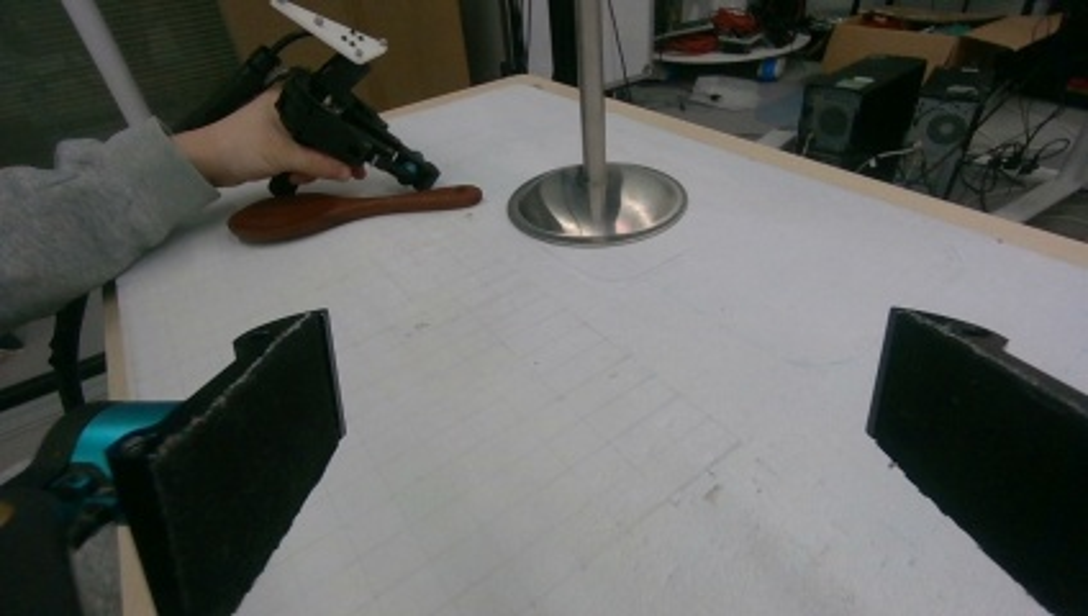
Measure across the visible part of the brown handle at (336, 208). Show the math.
True size ≈ 20.3 cm
Edges: (229, 227), (472, 186)
Size in the image = √((472 - 229)² + (227 - 186)²) = 246 px
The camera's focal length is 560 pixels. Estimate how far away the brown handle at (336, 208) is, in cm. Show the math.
Distance = focal length × true size / size in the image = 560 × 20.3 / 246 = 46.2 cm
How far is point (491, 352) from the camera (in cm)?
32.3
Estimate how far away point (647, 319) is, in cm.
33.4
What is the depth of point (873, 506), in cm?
22.5
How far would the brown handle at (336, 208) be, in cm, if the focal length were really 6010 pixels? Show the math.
Distance = focal length × true size / size in the image = 6010 × 20.3 / 246 = 495.9 cm
